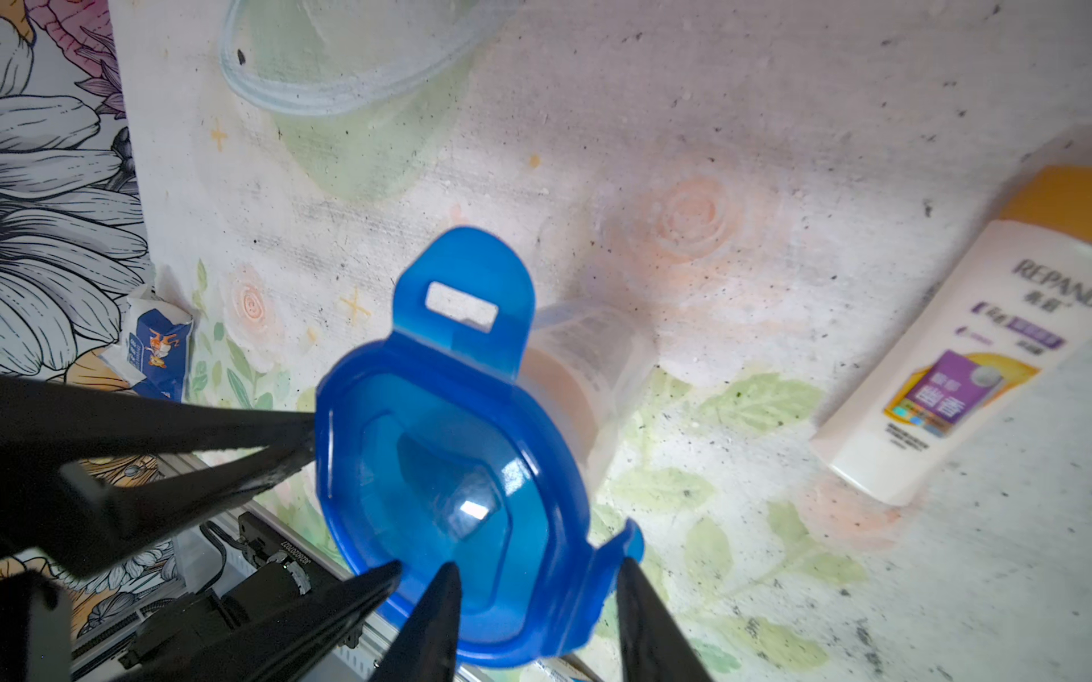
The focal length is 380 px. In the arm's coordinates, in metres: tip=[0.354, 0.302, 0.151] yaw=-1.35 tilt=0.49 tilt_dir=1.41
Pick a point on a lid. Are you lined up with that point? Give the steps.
Lid: at (313, 58)
Going straight down, the gripper lands at: (538, 574)
Offset right in the image ≈ -0.237 m
Offset up in the image ≈ 0.181 m
Image right, in the arm's axes = (cos(yaw), sin(yaw)) = (cos(-1.35), sin(-1.35)) = (0.219, -0.976)
Image up, in the arm's axes = (-sin(yaw), cos(yaw)) = (0.976, 0.219)
Move = offset right × image right + offset up × image up = -0.237 × (0.219, -0.976) + 0.181 × (0.976, 0.219) = (0.125, 0.271) m
New position = tip + move = (0.354, 0.302) + (0.125, 0.271) = (0.479, 0.573) m
Length of the move = √(0.125² + 0.271²) = 0.298 m
Lined up (within 0.02 m)? 0.298 ≥ 0.02, so no
